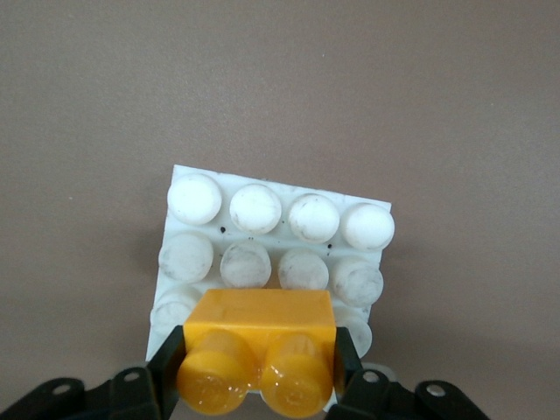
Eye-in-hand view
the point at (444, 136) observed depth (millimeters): 210
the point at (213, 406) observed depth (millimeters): 124
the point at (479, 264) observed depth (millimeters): 221
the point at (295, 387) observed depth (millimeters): 122
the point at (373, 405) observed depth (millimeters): 94
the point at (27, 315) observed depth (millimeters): 192
